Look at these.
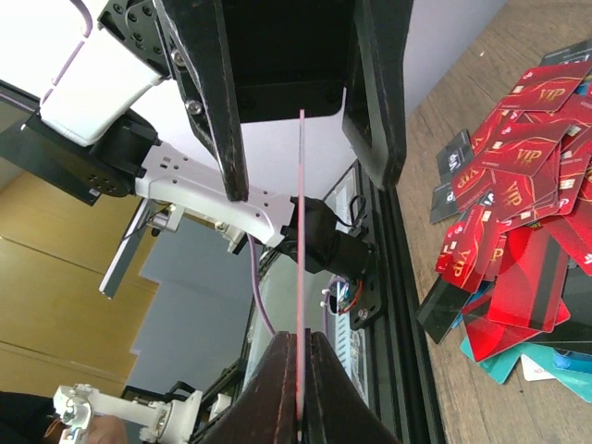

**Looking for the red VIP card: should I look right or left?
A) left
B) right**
B)

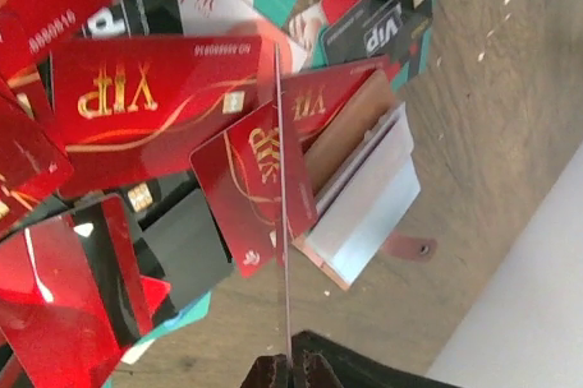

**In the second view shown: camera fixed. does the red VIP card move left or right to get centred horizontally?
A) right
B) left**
A)

